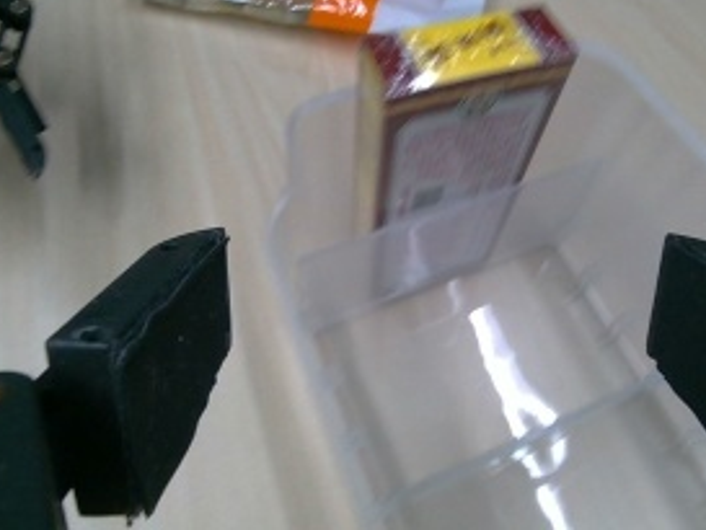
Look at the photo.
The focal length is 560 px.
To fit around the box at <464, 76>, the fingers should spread 6.3 cm.
